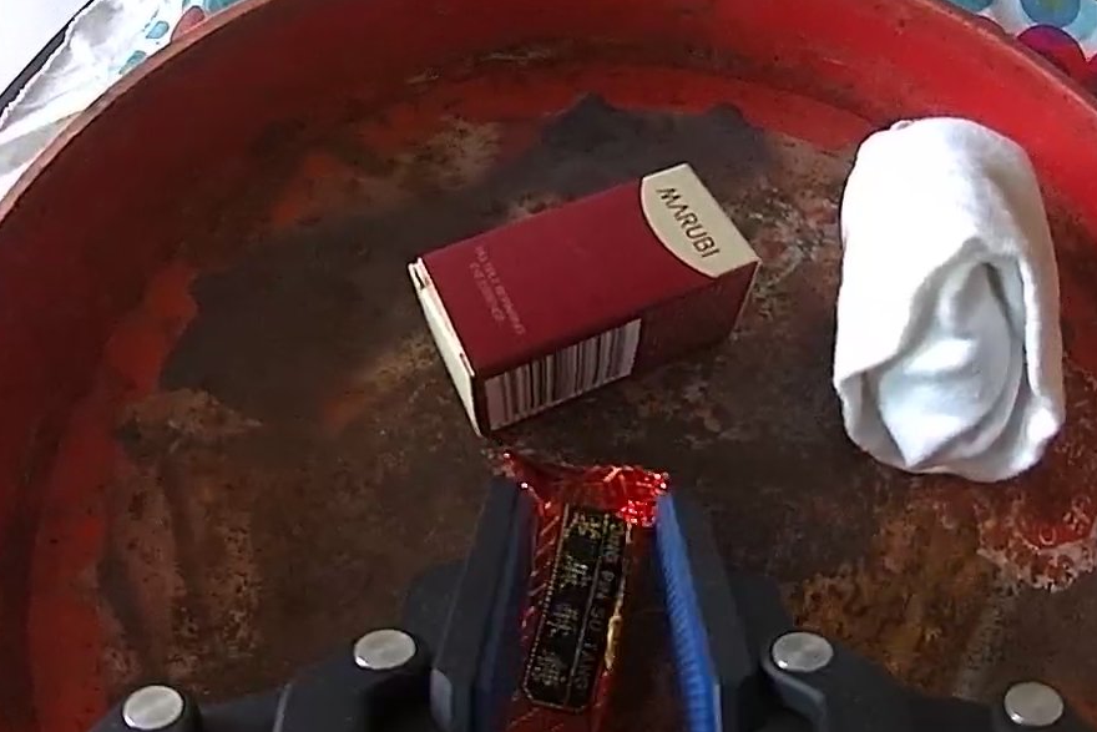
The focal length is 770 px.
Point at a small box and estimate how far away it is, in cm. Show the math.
Location: (544, 308)
Endpoints: (439, 351), (739, 231)
Size in pixels = √((739 - 439)² + (351 - 231)²) = 323 px
Actual size ≈ 6.3 cm
Distance from the camera = focal length × actual size / size in pixels = 770 × 6.3 / 323 = 15.0 cm
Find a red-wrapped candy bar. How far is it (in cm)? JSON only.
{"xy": [592, 516], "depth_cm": 13.2}
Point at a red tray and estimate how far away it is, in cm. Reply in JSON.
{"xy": [177, 443], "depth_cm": 14.9}
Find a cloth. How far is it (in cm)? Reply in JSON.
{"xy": [946, 353], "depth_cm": 12.3}
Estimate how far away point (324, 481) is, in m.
0.148
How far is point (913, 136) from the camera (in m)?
0.136
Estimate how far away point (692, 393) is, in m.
0.165
